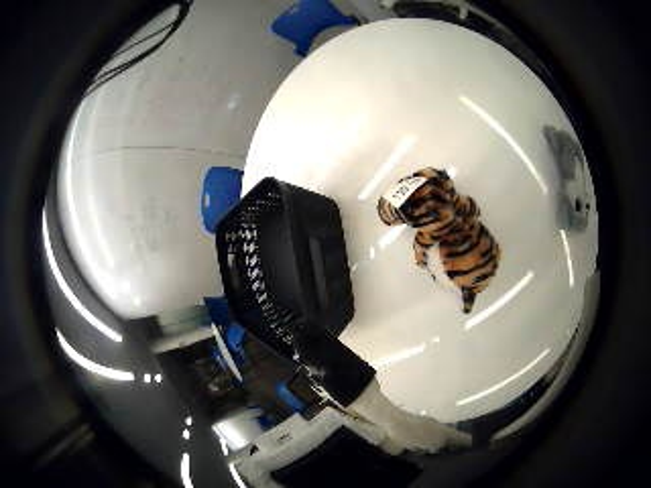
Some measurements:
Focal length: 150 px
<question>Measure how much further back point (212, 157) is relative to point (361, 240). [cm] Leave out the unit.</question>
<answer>99.0</answer>
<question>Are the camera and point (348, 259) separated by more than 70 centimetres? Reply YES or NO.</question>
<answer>NO</answer>
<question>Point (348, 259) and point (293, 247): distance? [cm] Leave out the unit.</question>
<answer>14.2</answer>
